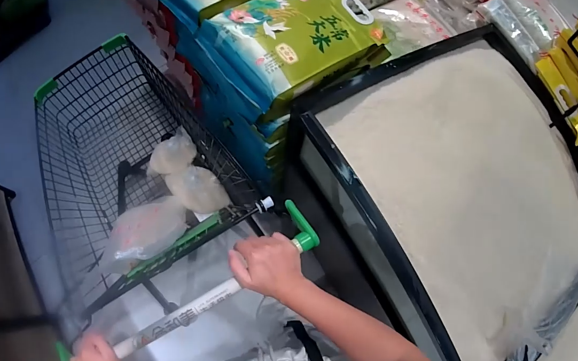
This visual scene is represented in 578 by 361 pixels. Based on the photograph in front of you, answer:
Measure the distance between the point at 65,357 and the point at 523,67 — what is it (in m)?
1.477

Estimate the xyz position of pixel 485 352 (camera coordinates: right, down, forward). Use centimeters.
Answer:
(49.5, 39.1, 61.6)

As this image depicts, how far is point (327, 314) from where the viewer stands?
0.443m

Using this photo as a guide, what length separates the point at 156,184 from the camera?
42.87 inches

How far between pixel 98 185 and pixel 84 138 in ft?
0.701

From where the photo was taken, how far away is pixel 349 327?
41.3 cm

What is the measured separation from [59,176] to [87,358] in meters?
0.582

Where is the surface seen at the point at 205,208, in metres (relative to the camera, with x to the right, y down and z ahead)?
(-0.272, 0.088, 1.057)

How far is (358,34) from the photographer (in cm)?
72.0

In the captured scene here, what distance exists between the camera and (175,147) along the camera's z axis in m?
0.973

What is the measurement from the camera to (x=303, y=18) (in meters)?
0.681

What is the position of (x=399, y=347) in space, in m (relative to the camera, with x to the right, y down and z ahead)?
(0.146, 0.206, 0.364)

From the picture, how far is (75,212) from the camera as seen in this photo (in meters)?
0.810

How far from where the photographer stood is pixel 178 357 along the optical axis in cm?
130.6

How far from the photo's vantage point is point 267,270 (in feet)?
1.570

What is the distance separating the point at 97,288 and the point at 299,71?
0.750 m
